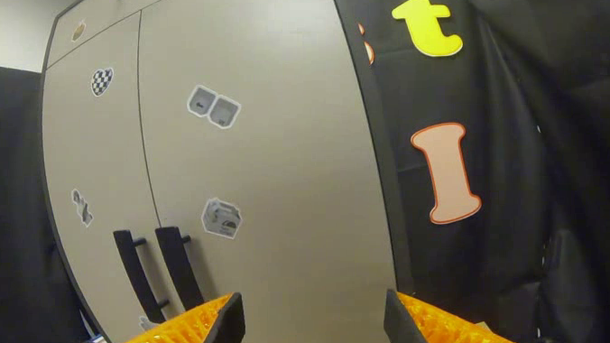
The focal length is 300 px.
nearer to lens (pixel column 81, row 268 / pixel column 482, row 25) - pixel column 81, row 268
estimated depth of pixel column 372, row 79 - 264 mm
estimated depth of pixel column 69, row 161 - 352 mm
